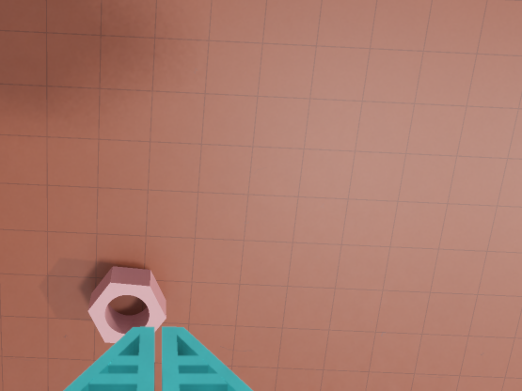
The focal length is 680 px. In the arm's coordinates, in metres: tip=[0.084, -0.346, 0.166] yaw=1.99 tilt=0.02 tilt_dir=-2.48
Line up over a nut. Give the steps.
Nut: pixel (126, 285)
Spot straight below the gripper: (159, 181)
Gap right in the picture ≈ -0.012 m
Gap up in the picture ≈ -0.036 m
Picture right, in the arm's axes = (cos(yaw), sin(yaw)) = (cos(1.99), sin(1.99)) = (-0.407, 0.913)
Picture up, in the arm's axes = (-sin(yaw), cos(yaw)) = (-0.913, -0.407)
Move = gap right × picture right + gap up × picture up = -0.012 × (-0.407, 0.913) + (-0.036) × (-0.913, -0.407) = (0.038, 0.004) m
New position = tip + move = (0.084, -0.346) + (0.038, 0.004) = (0.122, -0.342) m
Distance to move = √(0.038² + 0.004²) = 0.038 m
Lined up to begin with (within 0.02 m)? 0.038 ≥ 0.02, so no
